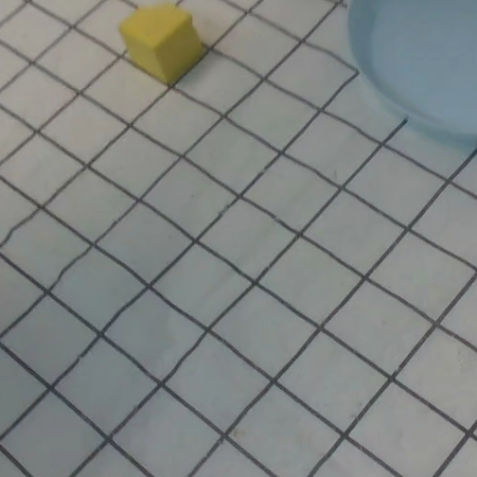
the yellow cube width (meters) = 0.05
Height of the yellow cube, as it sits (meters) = 0.03
